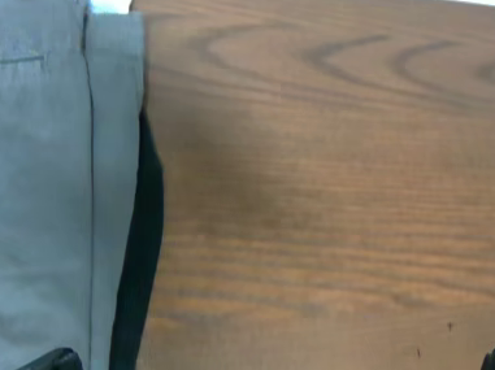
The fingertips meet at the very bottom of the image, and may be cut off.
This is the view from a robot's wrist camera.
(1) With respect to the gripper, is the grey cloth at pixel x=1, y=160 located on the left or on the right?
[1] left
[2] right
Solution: [1]
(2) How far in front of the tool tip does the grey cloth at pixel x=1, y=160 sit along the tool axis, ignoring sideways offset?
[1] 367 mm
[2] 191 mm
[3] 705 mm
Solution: [2]
